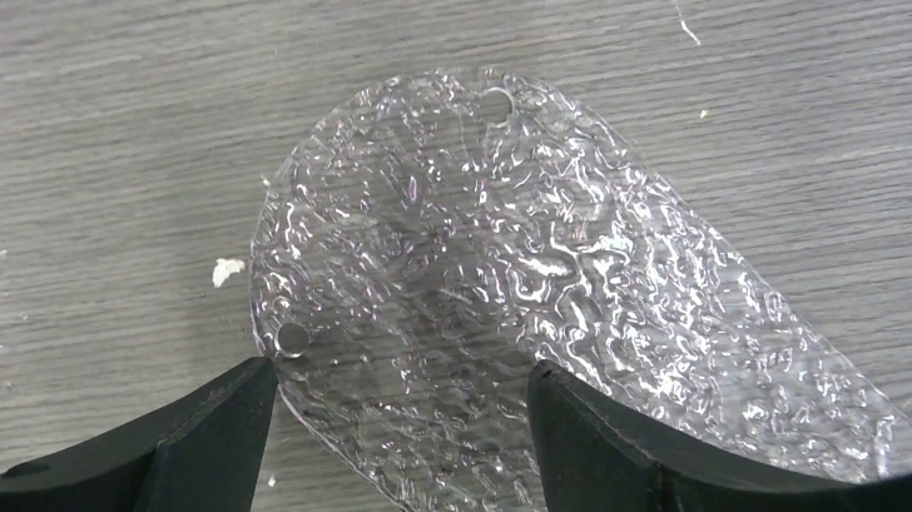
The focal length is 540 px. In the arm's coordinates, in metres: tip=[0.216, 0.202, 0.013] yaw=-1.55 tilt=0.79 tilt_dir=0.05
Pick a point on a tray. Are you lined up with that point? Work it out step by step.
Tray: at (484, 288)
Going straight down, the gripper lands at: (397, 369)
Gap right in the picture: about 0.024 m
Gap up in the picture: about 0.023 m
Picture right, in the arm's axes = (cos(yaw), sin(yaw)) = (cos(-1.55), sin(-1.55)) = (0.021, -1.000)
Picture up, in the arm's axes = (-sin(yaw), cos(yaw)) = (1.000, 0.021)
Move = gap right * picture right + gap up * picture up = 0.024 * (0.021, -1.000) + 0.023 * (1.000, 0.021) = (0.024, -0.024) m
Target = tip + move = (0.216, 0.202) + (0.024, -0.024) = (0.240, 0.178) m
Length of the move = sqrt(0.024^2 + (-0.024)^2) = 0.034 m
Lined up (within 0.02 m)? 0.034 >= 0.02, so no
